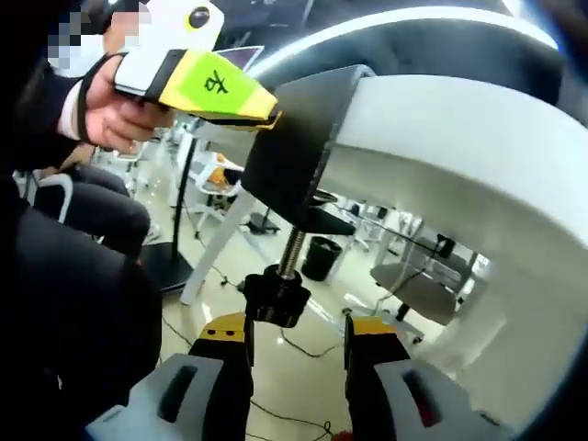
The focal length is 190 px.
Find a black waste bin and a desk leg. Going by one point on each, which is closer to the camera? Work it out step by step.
Black waste bin: at (323, 253), depth ≈ 138.3 cm
Desk leg: at (242, 207), depth ≈ 65.0 cm
Depths: 65.0 < 138.3
Closer: desk leg
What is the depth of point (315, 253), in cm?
140.7
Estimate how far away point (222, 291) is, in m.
0.94
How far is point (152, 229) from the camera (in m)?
1.14
